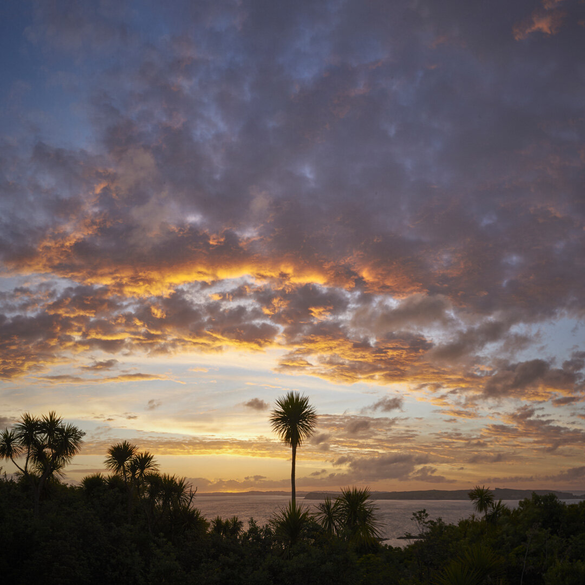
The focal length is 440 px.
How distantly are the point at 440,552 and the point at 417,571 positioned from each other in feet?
2.42

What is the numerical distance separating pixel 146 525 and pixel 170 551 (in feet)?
43.2

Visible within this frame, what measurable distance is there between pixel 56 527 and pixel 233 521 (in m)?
10.7

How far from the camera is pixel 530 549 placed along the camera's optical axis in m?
11.1

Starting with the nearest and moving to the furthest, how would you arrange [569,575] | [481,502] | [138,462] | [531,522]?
[569,575] < [531,522] < [138,462] < [481,502]

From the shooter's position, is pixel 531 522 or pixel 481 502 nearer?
pixel 531 522

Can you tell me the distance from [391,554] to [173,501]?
51.0 ft

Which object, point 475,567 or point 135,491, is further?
point 135,491

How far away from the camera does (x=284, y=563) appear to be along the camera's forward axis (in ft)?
33.5

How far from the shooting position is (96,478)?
99.6ft

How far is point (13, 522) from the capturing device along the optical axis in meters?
9.91

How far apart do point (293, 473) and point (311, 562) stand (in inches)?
547

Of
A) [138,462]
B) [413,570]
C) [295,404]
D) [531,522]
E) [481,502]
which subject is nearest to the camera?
[413,570]

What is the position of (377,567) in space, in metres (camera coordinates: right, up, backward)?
(2.31, -7.45, -11.92)

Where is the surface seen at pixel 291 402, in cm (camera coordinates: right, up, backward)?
(-4, -583, -2331)

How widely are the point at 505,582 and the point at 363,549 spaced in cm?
859

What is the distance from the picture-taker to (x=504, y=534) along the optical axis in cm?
1339

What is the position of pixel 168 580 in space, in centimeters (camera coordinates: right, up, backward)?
(-278, -649, -991)

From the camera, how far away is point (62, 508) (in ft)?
47.2

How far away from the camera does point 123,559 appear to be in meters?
10.6

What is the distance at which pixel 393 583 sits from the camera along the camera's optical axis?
441 inches

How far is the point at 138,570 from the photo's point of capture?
10.5 metres

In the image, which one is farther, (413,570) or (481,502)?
(481,502)
